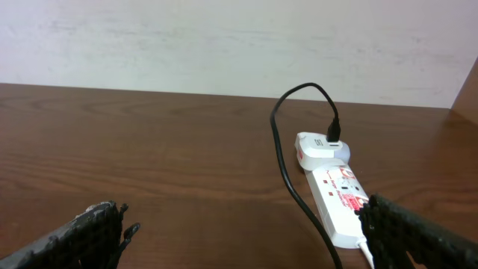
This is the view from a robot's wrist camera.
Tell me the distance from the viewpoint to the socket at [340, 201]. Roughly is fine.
Approximately 12 in.
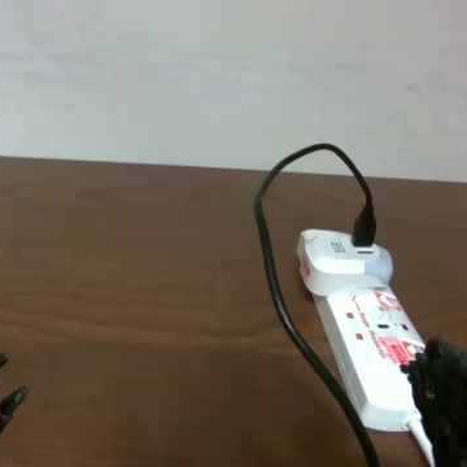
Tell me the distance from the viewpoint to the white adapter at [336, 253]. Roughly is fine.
Approximately 14 in.
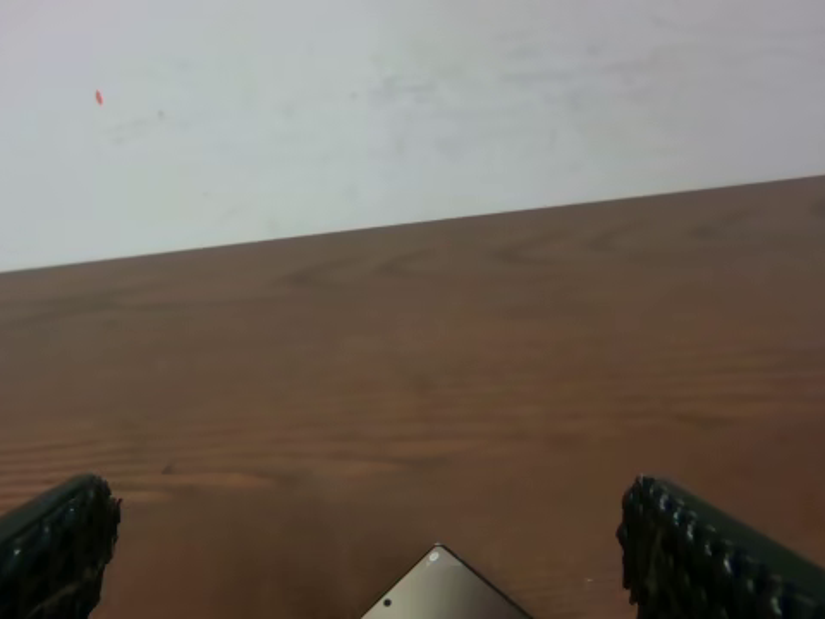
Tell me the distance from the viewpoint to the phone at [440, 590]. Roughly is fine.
Approximately 10 in.
